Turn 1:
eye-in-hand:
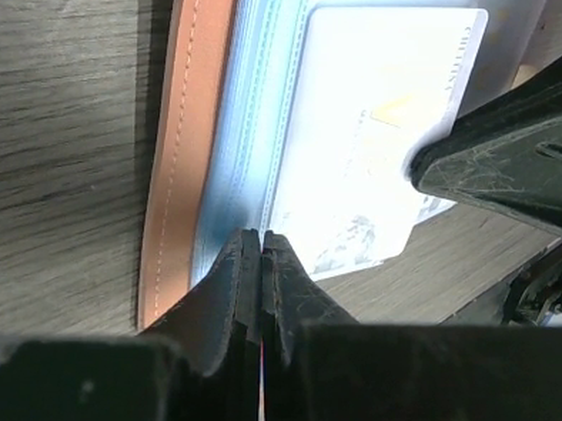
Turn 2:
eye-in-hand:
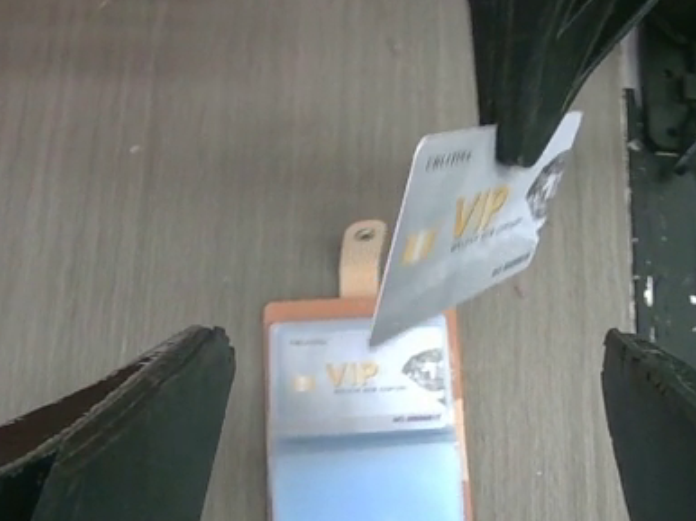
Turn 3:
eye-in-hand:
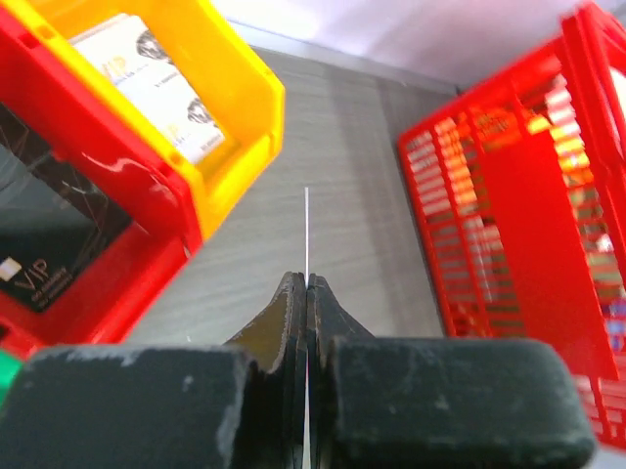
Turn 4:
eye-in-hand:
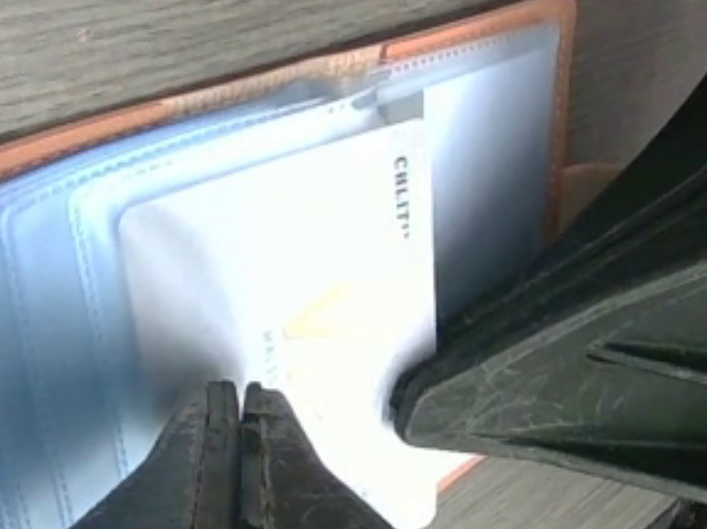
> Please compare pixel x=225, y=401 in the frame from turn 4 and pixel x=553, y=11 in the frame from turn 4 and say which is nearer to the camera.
Pixel x=225, y=401 in the frame from turn 4.
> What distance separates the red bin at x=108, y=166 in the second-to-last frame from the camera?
23.8 cm.
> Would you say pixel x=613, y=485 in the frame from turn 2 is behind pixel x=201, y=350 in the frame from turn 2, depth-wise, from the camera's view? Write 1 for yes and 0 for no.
1
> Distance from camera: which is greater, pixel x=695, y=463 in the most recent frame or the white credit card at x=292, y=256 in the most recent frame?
Pixel x=695, y=463 in the most recent frame.
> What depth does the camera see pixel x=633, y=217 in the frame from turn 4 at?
17.9 cm.
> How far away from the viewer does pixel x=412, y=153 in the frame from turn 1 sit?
16.7 cm.
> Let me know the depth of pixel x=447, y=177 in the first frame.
16.4 cm.
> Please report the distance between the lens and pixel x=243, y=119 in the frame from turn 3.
32.6 cm.
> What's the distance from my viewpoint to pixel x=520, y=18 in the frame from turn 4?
19.2 cm.
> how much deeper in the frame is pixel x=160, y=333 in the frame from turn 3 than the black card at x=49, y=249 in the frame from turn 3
4.1 cm.
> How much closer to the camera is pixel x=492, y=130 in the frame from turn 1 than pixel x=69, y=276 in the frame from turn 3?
8.4 cm.
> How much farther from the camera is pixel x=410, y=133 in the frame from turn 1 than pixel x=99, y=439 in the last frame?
2.3 cm.
